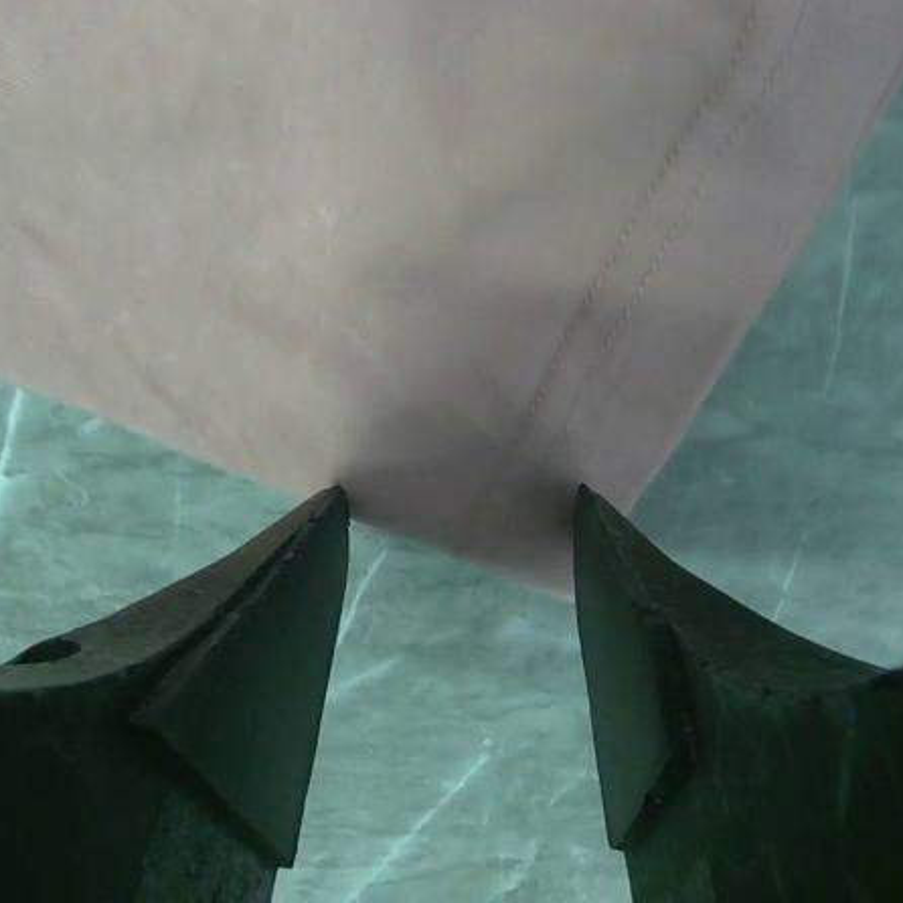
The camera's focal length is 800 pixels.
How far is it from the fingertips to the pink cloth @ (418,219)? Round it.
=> The distance from the fingertips to the pink cloth is 5 centimeters.
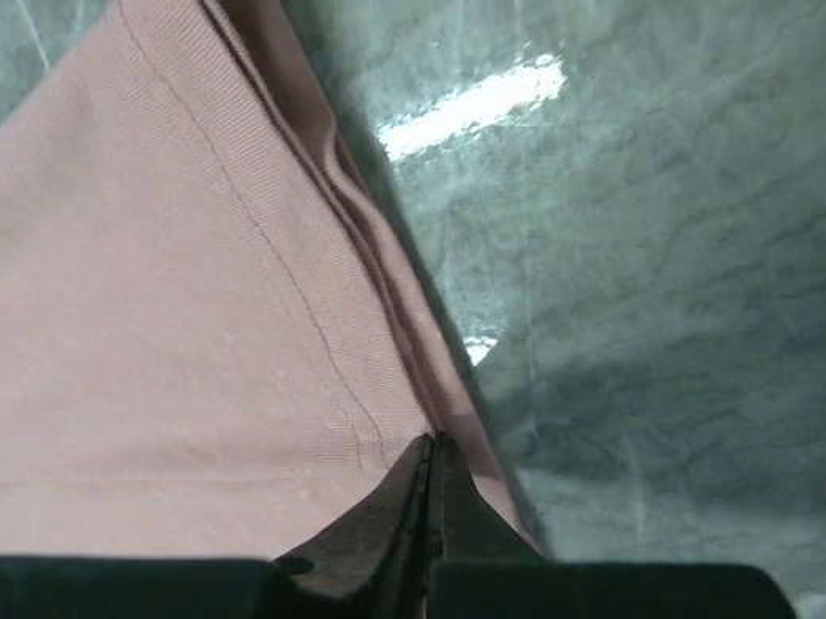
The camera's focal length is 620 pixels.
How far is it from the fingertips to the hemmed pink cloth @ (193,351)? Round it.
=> The distance from the fingertips to the hemmed pink cloth is 8 centimeters.
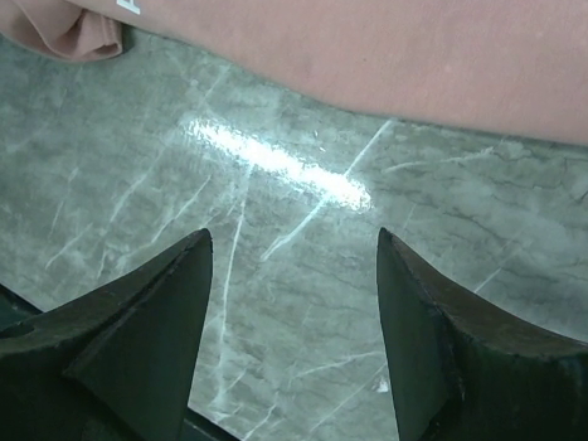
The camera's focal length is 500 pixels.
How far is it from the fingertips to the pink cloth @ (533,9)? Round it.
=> The distance from the fingertips to the pink cloth @ (533,9) is 12 centimeters.
